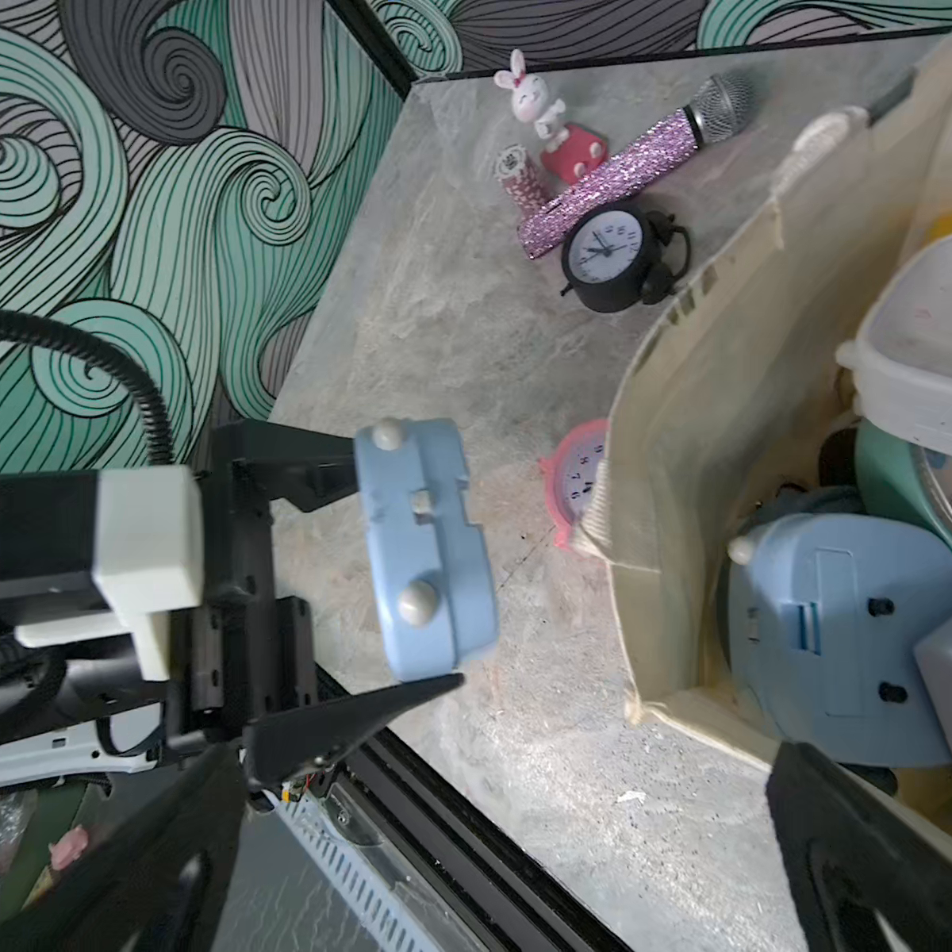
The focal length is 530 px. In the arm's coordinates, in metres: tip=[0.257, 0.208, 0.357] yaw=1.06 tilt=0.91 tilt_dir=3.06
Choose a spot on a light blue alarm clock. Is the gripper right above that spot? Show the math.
Light blue alarm clock: pixel (430, 528)
Going straight down, the gripper lands at: (730, 701)
Error right in the picture ~ -0.058 m
Error up in the picture ~ 0.060 m
Picture right, in the arm's axes = (cos(yaw), sin(yaw)) = (cos(1.06), sin(1.06)) = (0.489, 0.872)
Picture up, in the arm's axes = (-sin(yaw), cos(yaw)) = (-0.872, 0.489)
Move = error right * picture right + error up * picture up = -0.058 * (0.489, 0.872) + 0.060 * (-0.872, 0.489) = (-0.081, -0.021) m
Target = tip + move = (0.257, 0.208) + (-0.081, -0.021) = (0.176, 0.187) m
Distance to move = sqrt((-0.081)**2 + (-0.021)**2) = 0.084 m
Lined up (within 0.02 m)? 0.084 >= 0.02, so no
